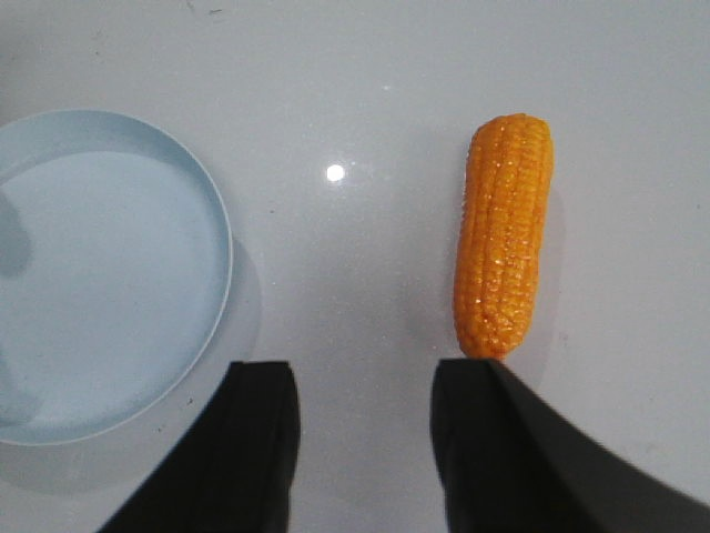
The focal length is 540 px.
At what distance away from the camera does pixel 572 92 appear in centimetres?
33.6

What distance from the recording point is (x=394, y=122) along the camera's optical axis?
0.35 metres

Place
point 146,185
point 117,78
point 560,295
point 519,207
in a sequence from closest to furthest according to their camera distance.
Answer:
point 519,207 < point 560,295 < point 146,185 < point 117,78

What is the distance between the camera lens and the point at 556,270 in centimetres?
29.6

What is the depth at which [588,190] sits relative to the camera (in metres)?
0.31

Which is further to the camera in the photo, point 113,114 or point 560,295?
point 113,114

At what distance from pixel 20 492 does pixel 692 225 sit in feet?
1.27

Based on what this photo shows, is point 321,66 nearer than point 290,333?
No

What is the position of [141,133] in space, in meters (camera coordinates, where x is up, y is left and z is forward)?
(0.081, 0.141, 0.370)

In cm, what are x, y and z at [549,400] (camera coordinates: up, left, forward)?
(-7.2, -9.8, 27.2)

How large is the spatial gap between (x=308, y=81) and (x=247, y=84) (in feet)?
0.14

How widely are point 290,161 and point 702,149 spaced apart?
240 mm

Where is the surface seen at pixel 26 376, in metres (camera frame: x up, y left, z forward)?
(-0.071, 0.187, 0.317)

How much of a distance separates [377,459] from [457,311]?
84 mm

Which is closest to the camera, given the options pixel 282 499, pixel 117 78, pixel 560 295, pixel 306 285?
pixel 282 499

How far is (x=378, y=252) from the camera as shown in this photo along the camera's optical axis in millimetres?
315

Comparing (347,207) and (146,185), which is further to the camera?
(146,185)

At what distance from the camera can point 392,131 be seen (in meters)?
0.35

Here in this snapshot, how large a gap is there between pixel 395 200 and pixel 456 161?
0.04 metres

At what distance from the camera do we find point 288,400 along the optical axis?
4.12 inches

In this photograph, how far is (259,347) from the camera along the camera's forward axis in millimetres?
304

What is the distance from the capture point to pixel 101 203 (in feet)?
1.17

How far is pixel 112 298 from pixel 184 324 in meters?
0.05
